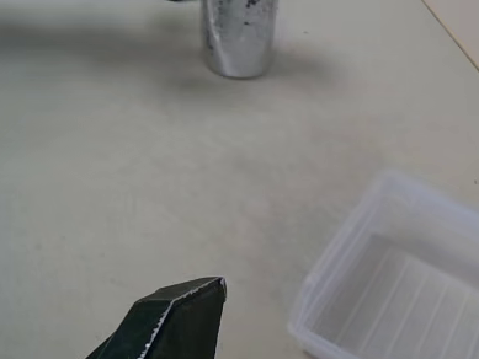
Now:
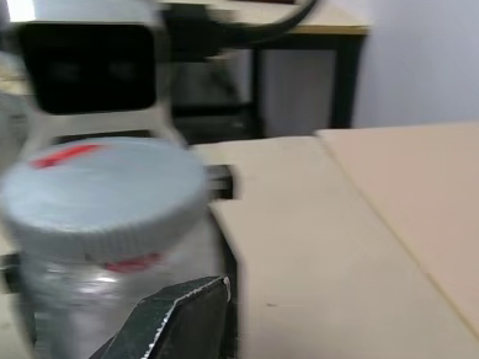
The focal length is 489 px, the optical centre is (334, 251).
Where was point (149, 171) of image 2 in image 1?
out of view
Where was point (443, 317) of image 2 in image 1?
[416, 45]
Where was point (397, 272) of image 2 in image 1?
[374, 4]
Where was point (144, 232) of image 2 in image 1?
out of view
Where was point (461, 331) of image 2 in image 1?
[431, 57]
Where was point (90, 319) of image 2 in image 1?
out of view
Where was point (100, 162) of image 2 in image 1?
out of view
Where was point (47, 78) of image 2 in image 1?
out of view
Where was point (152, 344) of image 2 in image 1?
on the gripper
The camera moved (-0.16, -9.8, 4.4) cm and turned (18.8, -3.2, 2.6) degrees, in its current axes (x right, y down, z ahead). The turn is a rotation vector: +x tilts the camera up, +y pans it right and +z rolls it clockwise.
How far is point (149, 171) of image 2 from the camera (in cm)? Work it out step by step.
Same point in image 1: out of view, so can't triangulate
Estimated depth ≈ 13.0 cm
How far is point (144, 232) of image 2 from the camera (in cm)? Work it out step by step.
Same point in image 1: out of view, so can't triangulate
Estimated depth ≈ 11.2 cm
